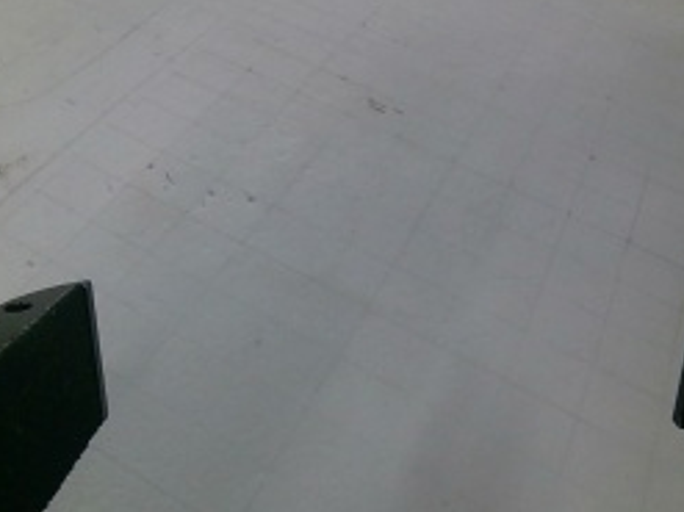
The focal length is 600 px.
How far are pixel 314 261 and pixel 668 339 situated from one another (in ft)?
0.401

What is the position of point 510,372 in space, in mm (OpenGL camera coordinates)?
(53, -36, -187)

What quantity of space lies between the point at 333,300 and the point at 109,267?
0.073m

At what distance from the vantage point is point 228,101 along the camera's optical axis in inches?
9.63

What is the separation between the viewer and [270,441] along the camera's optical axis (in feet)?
0.540

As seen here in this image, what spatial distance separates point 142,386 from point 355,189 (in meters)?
0.104

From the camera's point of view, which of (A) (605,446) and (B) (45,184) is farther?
(B) (45,184)

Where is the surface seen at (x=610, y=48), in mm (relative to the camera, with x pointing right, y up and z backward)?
(133, 103, -303)

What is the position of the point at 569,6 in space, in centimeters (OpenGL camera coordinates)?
(12.0, 13.1, -32.2)

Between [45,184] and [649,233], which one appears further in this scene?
[649,233]

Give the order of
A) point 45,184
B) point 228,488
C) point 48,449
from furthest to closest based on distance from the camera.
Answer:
point 45,184 → point 228,488 → point 48,449

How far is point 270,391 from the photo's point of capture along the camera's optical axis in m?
0.173

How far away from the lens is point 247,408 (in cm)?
16.9

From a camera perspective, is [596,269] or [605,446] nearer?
[605,446]

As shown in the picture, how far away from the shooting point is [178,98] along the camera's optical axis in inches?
9.52

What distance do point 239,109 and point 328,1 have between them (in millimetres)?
91

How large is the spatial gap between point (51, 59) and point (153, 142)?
0.214ft

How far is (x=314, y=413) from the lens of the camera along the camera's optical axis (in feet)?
0.561

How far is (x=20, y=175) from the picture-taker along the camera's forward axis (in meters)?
0.208

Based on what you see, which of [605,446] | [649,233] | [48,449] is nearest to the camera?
[48,449]

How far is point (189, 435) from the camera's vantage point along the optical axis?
6.40 inches

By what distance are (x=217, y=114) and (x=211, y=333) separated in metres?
0.098

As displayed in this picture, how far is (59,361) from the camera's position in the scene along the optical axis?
8.4 cm
